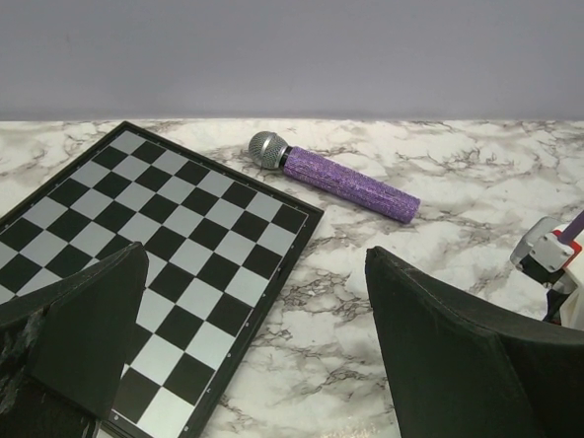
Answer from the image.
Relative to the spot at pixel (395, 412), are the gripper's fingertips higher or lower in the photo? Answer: higher
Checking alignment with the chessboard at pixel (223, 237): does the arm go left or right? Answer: left
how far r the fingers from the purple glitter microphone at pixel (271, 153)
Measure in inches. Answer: ~15.1 in
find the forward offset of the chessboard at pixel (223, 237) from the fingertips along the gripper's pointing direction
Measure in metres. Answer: ~0.182 m
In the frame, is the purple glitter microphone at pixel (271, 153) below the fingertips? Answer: no
